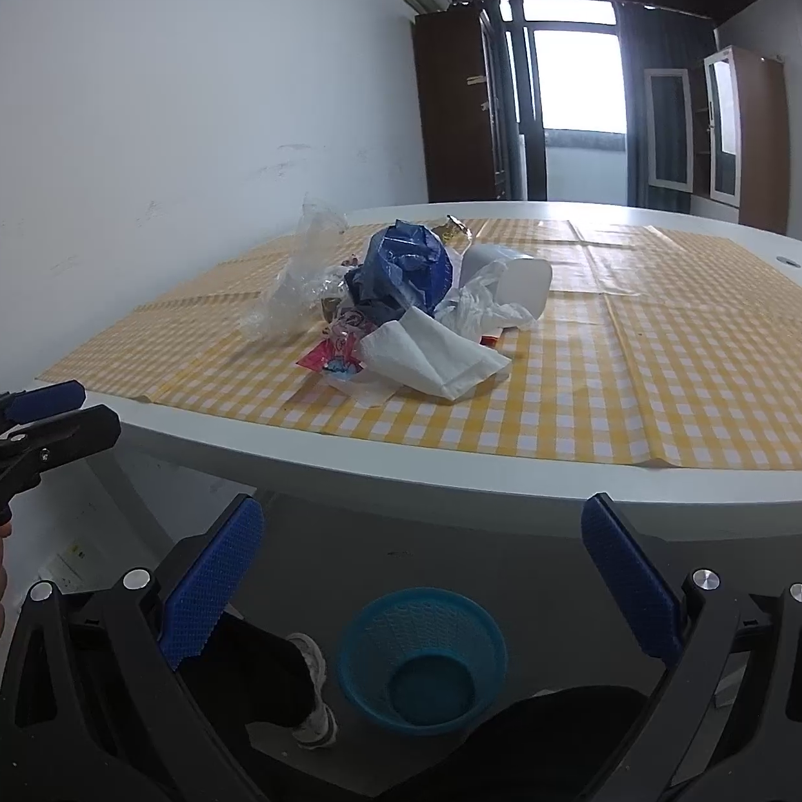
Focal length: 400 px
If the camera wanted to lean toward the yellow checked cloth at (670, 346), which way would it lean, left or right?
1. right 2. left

1

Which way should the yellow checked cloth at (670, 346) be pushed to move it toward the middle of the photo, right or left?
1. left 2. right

1

